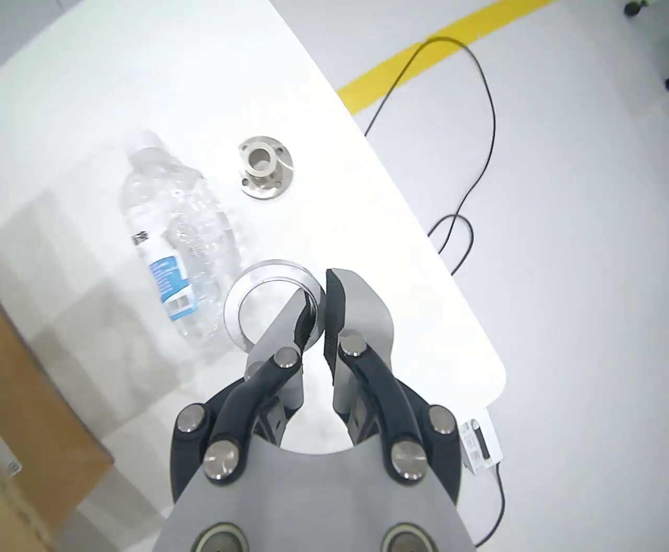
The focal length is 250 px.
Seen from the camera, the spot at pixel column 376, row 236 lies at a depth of 25.1 centimetres.
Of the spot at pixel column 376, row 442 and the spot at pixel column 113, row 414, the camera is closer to the spot at pixel column 376, row 442.
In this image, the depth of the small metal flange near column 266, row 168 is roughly 23.1 centimetres.
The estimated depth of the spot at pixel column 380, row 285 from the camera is 25.6 centimetres.
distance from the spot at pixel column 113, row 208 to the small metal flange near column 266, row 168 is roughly 14.8 centimetres
